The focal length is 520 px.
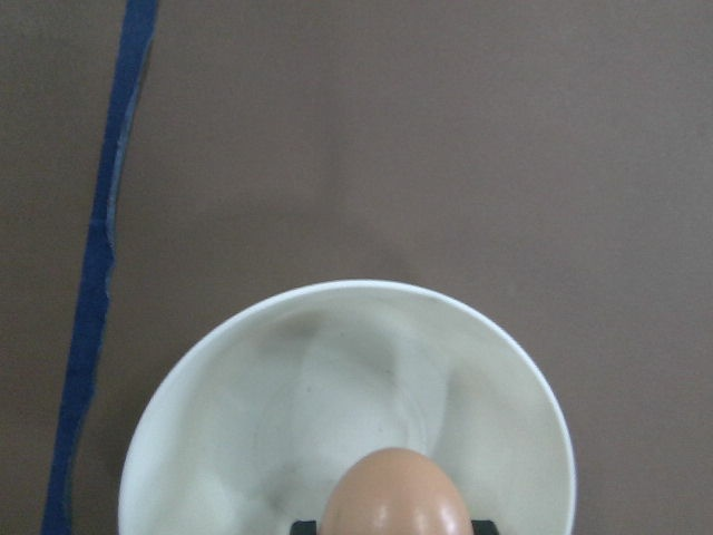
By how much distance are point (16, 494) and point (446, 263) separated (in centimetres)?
16.2

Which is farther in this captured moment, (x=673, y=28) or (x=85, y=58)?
(x=673, y=28)

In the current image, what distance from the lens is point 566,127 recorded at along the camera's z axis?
18.4cm

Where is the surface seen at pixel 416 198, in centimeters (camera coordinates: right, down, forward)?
(2.0, -2.5, 17.9)

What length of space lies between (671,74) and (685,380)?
0.114 m

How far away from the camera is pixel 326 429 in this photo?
0.177 metres

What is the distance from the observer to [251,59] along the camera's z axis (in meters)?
0.170

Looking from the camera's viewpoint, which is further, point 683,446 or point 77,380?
point 683,446

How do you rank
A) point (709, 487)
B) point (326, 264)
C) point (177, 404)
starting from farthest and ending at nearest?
1. point (709, 487)
2. point (326, 264)
3. point (177, 404)

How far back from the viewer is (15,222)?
0.538 feet

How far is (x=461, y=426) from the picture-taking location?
175 mm

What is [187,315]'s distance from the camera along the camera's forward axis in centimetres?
17.2

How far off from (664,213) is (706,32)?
6.8 centimetres

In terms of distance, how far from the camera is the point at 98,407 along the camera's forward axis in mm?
170

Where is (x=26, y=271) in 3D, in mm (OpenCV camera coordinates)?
(-106, 0, 165)

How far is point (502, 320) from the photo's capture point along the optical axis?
0.607ft

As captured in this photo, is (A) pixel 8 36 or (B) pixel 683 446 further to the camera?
(B) pixel 683 446

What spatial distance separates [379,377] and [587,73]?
13.0cm

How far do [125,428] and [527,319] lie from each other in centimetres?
14.3

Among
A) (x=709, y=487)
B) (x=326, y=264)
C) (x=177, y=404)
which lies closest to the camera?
(x=177, y=404)

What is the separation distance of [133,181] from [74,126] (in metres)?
0.025

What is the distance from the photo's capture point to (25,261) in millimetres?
165

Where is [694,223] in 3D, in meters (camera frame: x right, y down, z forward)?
(0.125, -0.017, 0.192)
